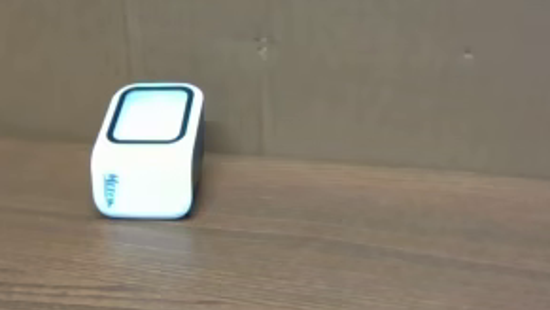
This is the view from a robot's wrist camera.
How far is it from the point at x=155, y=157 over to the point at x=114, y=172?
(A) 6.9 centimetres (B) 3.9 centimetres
(B)
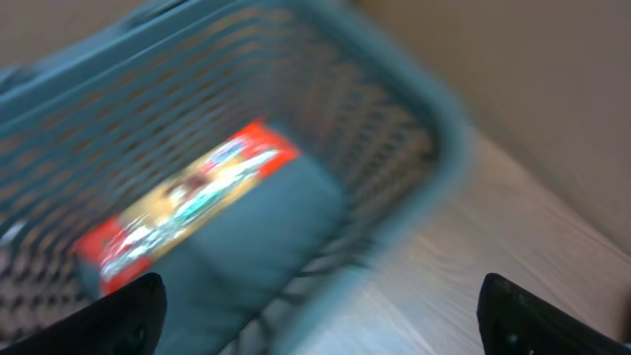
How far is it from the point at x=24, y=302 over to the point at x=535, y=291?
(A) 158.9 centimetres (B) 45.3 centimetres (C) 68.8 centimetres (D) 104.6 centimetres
(C)
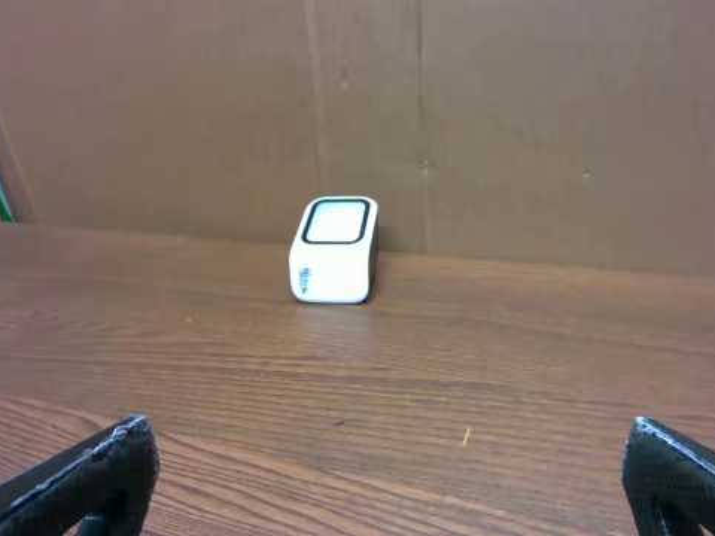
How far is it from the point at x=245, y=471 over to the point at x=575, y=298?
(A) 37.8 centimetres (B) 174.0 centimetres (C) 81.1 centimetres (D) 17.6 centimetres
(A)
